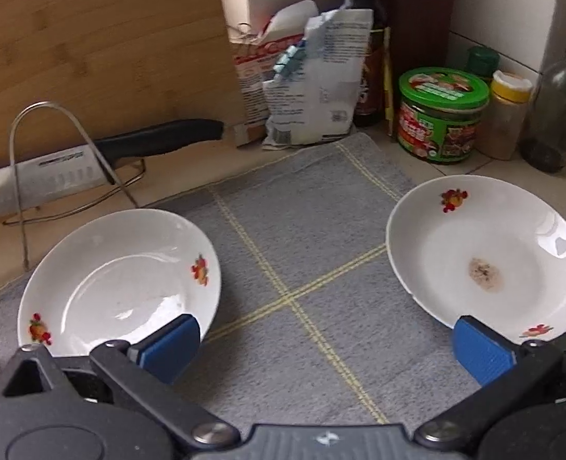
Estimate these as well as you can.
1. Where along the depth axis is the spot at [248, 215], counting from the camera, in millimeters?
About 367 mm from the camera.
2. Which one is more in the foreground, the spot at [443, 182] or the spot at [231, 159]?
Going with the spot at [443, 182].
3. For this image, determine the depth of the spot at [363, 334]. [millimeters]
Roughly 273 mm from the viewpoint.
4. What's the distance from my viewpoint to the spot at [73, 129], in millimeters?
I'd estimate 317 mm.
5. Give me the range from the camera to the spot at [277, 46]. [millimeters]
About 418 mm.
